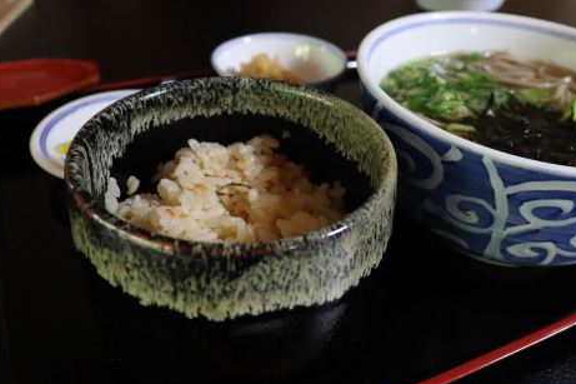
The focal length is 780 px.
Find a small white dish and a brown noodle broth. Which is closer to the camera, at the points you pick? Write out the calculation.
Small white dish: pixel (286, 53), depth ≈ 49.6 cm
Brown noodle broth: pixel (569, 91), depth ≈ 40.0 cm
Compare the depths: 40.0 < 49.6
Answer: brown noodle broth
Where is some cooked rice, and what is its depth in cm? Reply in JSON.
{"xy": [230, 195], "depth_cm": 32.1}
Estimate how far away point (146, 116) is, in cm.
31.4
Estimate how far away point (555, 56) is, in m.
0.413
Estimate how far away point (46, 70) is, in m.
0.456
